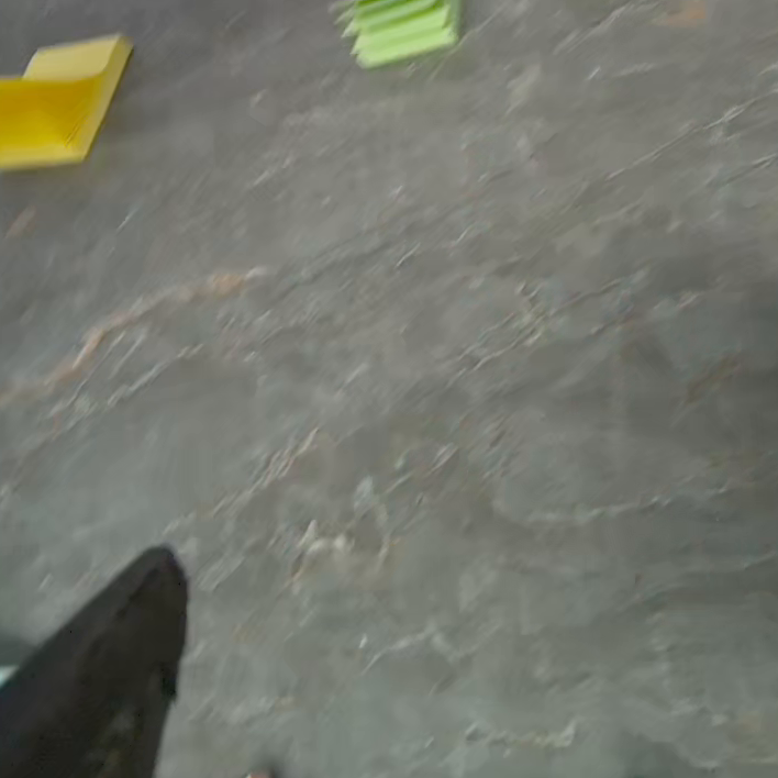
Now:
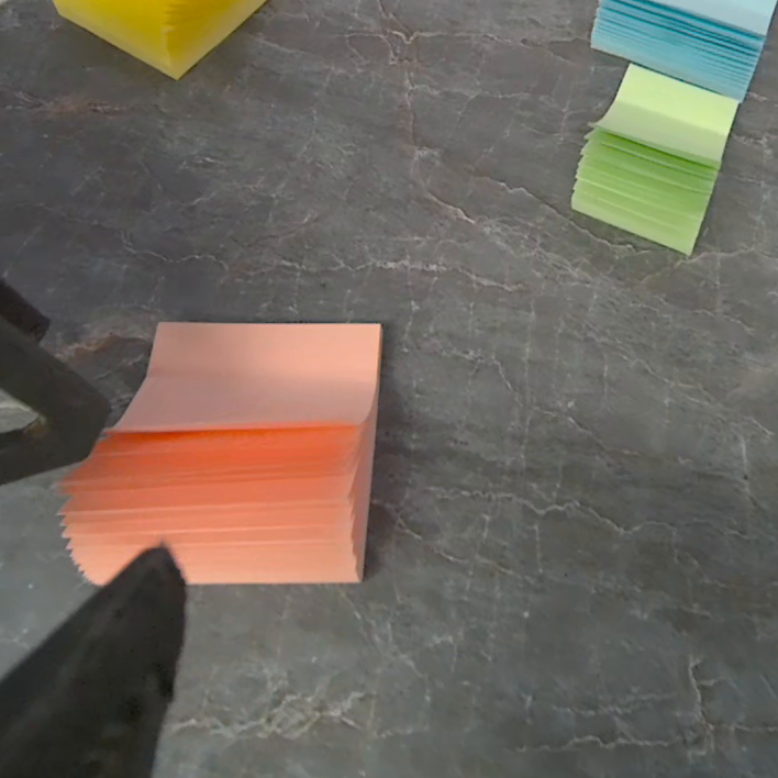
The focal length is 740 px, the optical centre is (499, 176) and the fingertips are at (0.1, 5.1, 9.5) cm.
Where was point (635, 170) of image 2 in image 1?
[394, 13]
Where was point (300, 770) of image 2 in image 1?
[294, 488]
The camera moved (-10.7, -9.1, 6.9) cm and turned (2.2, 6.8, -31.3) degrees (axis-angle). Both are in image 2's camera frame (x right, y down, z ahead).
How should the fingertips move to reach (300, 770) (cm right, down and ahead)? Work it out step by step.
Match in image 1: (294, 488)
Lens distortion: small
Corrected for the turn = (294, 488) rotated by (-2.2, -6.8, 31.3) degrees = (44, 351)
Disparity in y = 351 - 770 = -419 px
Pixels from centre = 351 - 176 = 175 px
Depth = (focal length * move down - pixels from centre * move ahead) / disparity = (740 * (-9.1) - 175 * 6.9) / (-419) = (-6734 - 1207.5) / (-419) = -7941.5 / (-419) = 19.0 cm
Right of the camera ~ -5.1 cm
Down from the camera ~ 14.3 cm
Offset = (right, down, depth) - fingertips = (-5.1, 14.3, 19.0) - (0.1, 5.1, 9.5) = (-5.2, 9.2, 9.5) cm
Between the fingers? no
